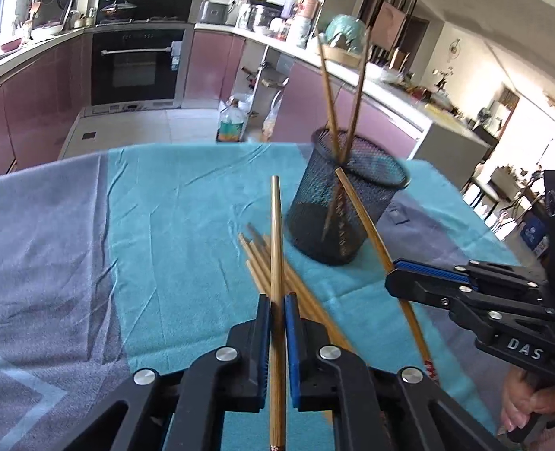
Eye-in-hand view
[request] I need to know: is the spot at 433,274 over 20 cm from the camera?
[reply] no
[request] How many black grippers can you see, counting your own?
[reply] There are two black grippers.
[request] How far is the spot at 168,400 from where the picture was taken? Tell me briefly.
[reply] Around 6.1 cm.
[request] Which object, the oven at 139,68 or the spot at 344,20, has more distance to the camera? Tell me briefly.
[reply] My answer is the oven at 139,68.
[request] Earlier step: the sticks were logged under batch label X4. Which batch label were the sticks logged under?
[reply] X4
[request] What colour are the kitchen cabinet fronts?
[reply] Purple or mauve
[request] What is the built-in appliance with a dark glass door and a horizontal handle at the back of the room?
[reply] It is an oven.
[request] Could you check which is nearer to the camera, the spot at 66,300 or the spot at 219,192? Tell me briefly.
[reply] I'd say the spot at 66,300.
